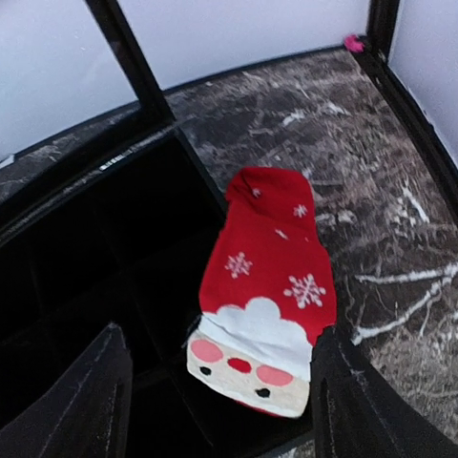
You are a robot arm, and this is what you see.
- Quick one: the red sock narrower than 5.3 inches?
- Yes.
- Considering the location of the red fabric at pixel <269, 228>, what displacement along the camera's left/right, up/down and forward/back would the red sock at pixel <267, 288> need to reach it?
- Right by 0.2 inches, up by 1.4 inches, forward by 1.0 inches.
